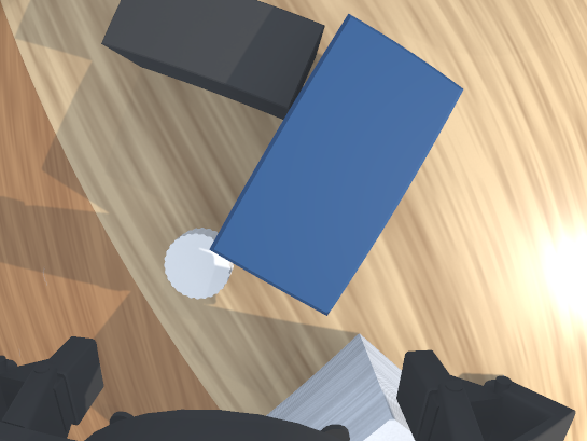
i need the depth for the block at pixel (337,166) About 0.099 m.
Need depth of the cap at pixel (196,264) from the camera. About 0.142 m.
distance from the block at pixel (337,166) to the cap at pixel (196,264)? About 0.070 m.
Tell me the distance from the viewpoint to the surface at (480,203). About 0.152 m.
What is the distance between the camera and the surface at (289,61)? About 0.107 m.
